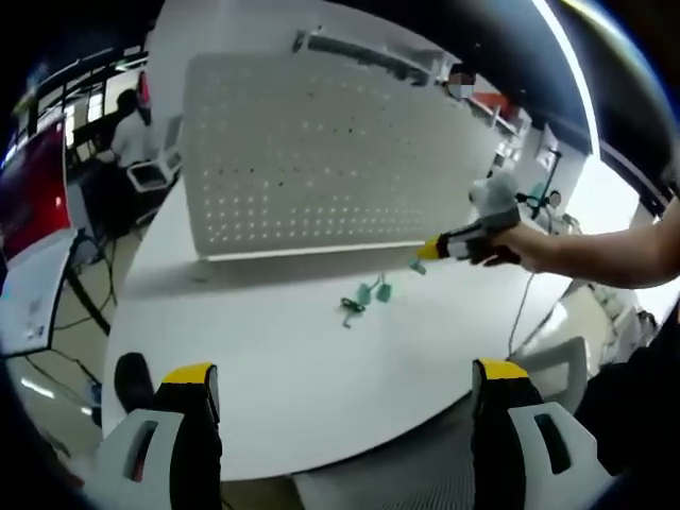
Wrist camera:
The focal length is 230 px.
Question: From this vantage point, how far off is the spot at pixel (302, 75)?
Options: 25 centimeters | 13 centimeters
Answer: 25 centimeters

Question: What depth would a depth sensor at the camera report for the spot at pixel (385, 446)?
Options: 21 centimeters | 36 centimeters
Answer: 21 centimeters

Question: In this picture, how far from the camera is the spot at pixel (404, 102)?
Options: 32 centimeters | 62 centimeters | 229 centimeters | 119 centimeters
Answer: 32 centimeters

